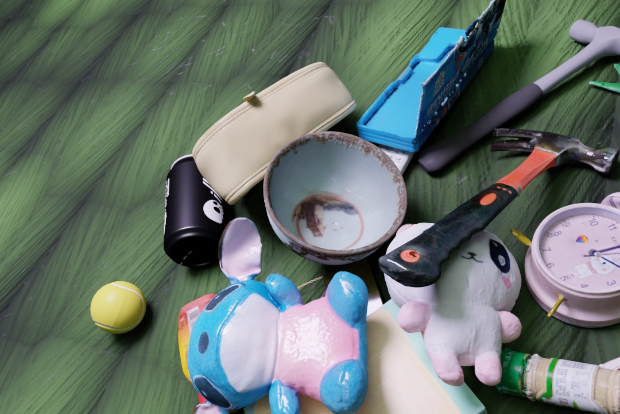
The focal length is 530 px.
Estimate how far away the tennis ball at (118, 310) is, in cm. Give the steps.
Endpoints: (89, 307), (146, 307)
Actual size: about 7.2 cm
Apparent size = 146 - 89 = 57 px
Depth = focal length * actual size / apparent size = 530 * 7.2 / 57 = 66.9 cm
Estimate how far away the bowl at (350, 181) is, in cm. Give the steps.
Endpoints: (263, 198), (407, 198)
Actual size: about 16.6 cm
Apparent size = 407 - 263 = 144 px
Depth = focal length * actual size / apparent size = 530 * 16.6 / 144 = 61.1 cm
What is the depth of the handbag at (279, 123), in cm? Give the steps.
Endpoints: (203, 177), (336, 73)
Actual size: about 22.2 cm
Apparent size = sqrt((336 - 203)^2 + (177 - 73)^2) = 169 px
Depth = focal length * actual size / apparent size = 530 * 22.2 / 169 = 69.6 cm
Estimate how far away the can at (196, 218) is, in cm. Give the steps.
Endpoints: (190, 154), (186, 266)
Actual size: about 15.2 cm
Apparent size = sqrt((190 - 186)^2 + (266 - 154)^2) = 112 px
Depth = focal length * actual size / apparent size = 530 * 15.2 / 112 = 71.9 cm
